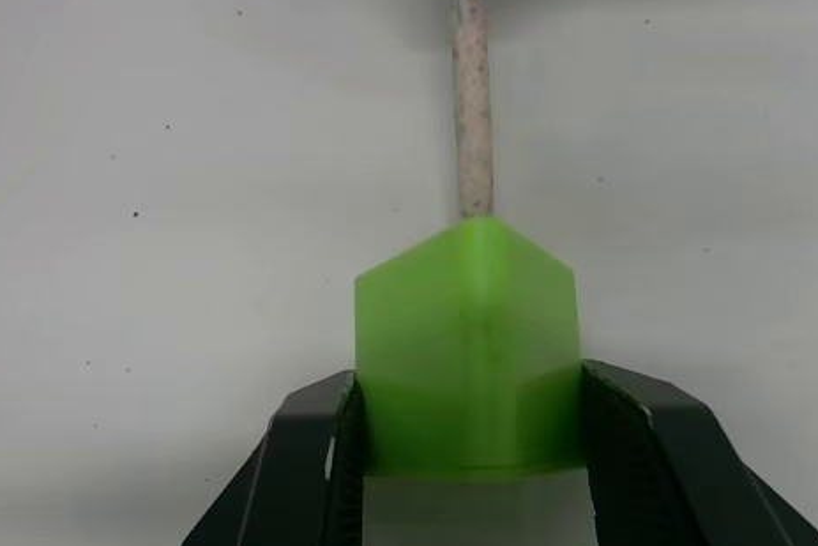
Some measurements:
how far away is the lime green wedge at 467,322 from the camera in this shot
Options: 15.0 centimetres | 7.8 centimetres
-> 7.8 centimetres
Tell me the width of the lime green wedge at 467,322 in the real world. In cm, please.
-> 3.0 centimetres
